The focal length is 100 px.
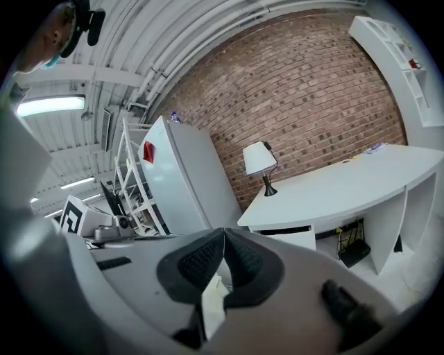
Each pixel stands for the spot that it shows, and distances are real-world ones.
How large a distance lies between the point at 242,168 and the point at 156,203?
2.948 ft

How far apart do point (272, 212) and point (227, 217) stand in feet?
1.521

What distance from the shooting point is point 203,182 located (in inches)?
29.48

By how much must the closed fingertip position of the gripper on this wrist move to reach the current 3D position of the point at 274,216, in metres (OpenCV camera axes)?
(0.246, 0.123, 0.349)

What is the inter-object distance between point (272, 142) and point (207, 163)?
610 mm

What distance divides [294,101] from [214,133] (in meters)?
0.863

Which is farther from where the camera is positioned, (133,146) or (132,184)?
(132,184)

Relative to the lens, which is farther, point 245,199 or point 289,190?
point 245,199

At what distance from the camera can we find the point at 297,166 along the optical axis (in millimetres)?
822

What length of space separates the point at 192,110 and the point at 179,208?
120.2 centimetres

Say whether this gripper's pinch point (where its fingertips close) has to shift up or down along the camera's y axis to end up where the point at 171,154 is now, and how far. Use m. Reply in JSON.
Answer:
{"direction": "up", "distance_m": 0.207}

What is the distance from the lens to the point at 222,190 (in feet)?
3.056

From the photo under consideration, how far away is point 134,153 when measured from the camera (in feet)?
3.267

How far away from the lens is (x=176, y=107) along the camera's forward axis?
129.5cm

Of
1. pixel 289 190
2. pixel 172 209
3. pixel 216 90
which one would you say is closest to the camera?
pixel 289 190

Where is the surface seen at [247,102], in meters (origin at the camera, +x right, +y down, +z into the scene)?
(0.229, -0.749, 0.882)

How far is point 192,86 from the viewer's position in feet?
3.616

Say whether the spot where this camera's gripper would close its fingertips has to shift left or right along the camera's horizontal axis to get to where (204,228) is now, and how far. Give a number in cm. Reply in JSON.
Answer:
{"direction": "left", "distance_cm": 11.8}

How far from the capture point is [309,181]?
603 mm

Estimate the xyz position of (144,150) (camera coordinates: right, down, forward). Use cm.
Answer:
(-62.4, -22.1, 70.0)

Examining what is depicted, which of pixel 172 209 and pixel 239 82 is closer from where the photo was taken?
pixel 172 209

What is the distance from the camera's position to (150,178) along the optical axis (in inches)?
31.54

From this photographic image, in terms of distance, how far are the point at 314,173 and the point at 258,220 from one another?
62.4cm

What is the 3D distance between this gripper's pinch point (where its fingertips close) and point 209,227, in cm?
60.7

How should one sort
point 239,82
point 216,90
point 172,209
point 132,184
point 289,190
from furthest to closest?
1. point 132,184
2. point 216,90
3. point 239,82
4. point 172,209
5. point 289,190

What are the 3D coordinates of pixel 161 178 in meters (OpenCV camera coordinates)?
(-0.466, -0.002, 0.716)

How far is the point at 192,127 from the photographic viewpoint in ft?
2.829
